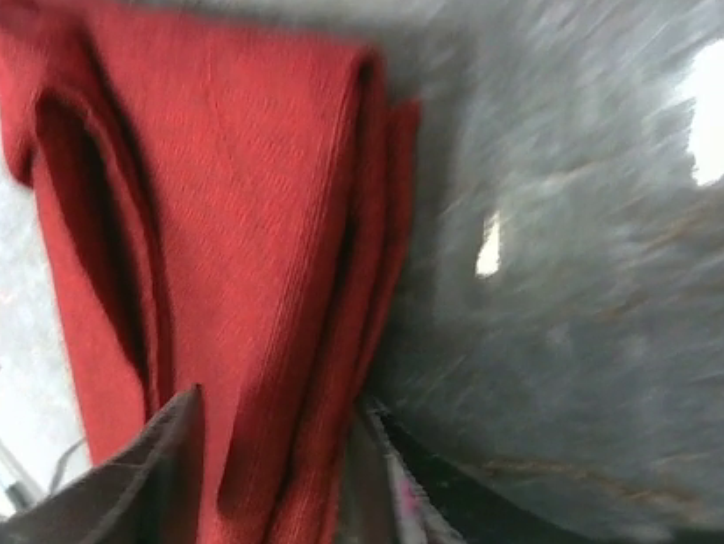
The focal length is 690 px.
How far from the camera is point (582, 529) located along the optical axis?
0.381ft

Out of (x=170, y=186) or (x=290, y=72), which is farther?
(x=170, y=186)

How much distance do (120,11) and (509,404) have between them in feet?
0.440

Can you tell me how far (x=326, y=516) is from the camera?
0.149m

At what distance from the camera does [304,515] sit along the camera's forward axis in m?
0.144

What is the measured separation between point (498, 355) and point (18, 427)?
1.596ft

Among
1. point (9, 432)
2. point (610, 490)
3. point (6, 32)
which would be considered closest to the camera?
point (610, 490)

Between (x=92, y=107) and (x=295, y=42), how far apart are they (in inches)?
3.03

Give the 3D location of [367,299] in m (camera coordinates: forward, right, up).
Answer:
(0.128, 0.001, -0.005)

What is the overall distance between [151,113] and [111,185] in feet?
0.117

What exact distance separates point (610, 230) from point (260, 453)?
7.9 cm

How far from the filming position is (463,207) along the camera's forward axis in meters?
0.115

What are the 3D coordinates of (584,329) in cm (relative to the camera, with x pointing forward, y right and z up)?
(10.5, 3.3, -0.9)

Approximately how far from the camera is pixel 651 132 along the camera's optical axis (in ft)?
0.296

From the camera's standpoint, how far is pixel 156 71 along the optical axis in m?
0.155

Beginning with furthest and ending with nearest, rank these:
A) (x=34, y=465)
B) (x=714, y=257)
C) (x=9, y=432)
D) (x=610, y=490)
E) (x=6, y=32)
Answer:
1. (x=9, y=432)
2. (x=34, y=465)
3. (x=6, y=32)
4. (x=610, y=490)
5. (x=714, y=257)

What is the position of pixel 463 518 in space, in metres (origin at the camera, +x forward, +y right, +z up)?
(0.082, 0.012, -0.029)

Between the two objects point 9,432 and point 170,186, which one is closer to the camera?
point 170,186

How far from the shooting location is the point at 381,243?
0.124 metres

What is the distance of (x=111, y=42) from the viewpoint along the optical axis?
17.0cm

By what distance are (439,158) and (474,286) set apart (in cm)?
2.2

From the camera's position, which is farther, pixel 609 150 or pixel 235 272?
pixel 235 272

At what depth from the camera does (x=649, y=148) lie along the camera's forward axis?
9.1 centimetres
